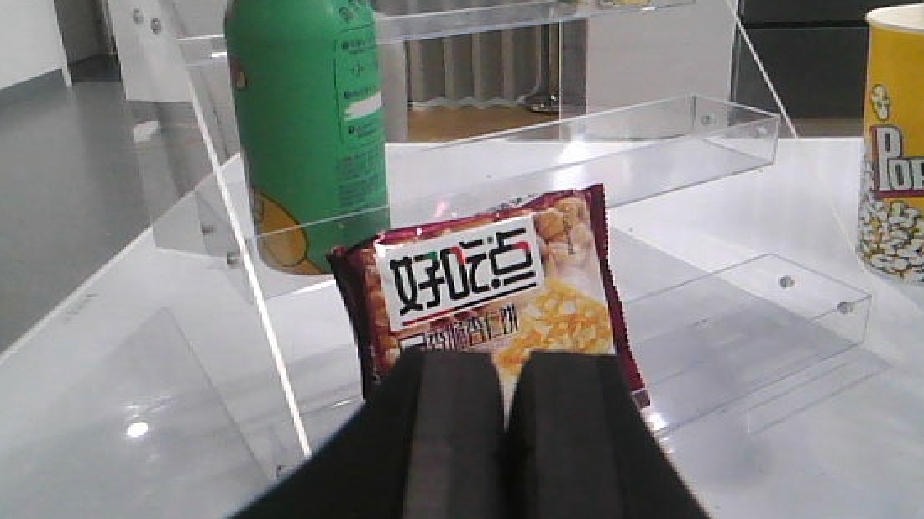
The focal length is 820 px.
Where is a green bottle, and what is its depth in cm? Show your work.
Pixel: (301, 46)
Edges: (230, 70), (377, 56)
Apparent size = √((377 - 230)² + (70 - 56)²) = 148 px
True size ≈ 6.4 cm
Distance from the camera = focal length × true size / apparent size = 820 × 6.4 / 148 = 35.5 cm
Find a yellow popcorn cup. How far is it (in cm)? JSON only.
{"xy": [918, 160], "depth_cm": 54.6}
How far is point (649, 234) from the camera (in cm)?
68.4
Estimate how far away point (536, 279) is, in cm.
38.5
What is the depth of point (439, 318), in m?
0.359
